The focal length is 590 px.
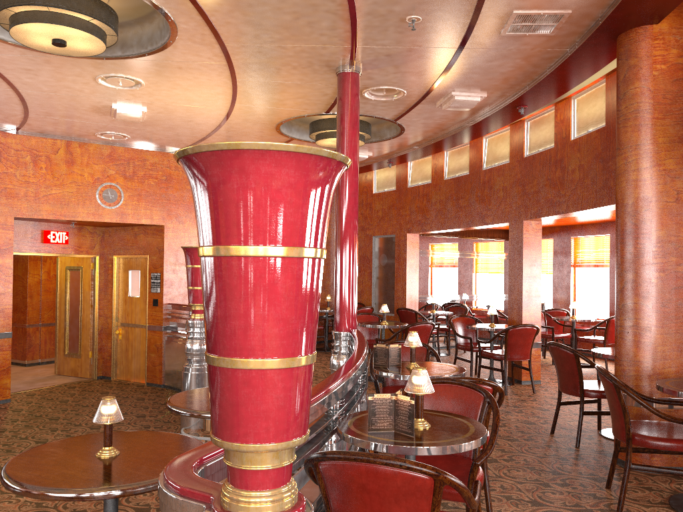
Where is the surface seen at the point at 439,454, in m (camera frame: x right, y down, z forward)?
(0.37, 0.72, 2.24)

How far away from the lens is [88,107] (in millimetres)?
6707

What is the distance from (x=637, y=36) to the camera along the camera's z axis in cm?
422

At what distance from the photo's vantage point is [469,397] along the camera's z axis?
3063 millimetres

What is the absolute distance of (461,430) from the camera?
97.6 inches

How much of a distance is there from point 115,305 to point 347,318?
18.5 ft

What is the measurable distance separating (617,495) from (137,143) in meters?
7.45

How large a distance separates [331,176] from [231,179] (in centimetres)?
21

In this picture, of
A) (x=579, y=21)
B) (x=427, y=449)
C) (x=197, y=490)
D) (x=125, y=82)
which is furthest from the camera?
(x=125, y=82)

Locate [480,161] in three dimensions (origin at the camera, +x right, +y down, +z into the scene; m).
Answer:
(1.98, -1.47, 8.40)

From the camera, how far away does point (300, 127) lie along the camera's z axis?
812cm

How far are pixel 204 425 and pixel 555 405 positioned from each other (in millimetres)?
3667

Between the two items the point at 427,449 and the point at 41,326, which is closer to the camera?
the point at 427,449

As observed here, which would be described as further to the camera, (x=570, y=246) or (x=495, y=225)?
(x=570, y=246)

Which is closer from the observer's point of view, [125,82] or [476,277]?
[125,82]

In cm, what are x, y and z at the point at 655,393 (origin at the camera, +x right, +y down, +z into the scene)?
(220, 90, 414)

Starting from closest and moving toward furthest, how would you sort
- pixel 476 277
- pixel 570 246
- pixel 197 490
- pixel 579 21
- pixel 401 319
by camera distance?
pixel 197 490
pixel 579 21
pixel 401 319
pixel 570 246
pixel 476 277

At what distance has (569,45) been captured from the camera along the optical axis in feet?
15.4

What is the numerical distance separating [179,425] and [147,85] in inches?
147

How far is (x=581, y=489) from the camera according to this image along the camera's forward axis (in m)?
3.80

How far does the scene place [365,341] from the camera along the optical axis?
14.2 feet

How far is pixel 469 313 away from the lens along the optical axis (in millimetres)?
11102

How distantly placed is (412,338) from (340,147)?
200 centimetres
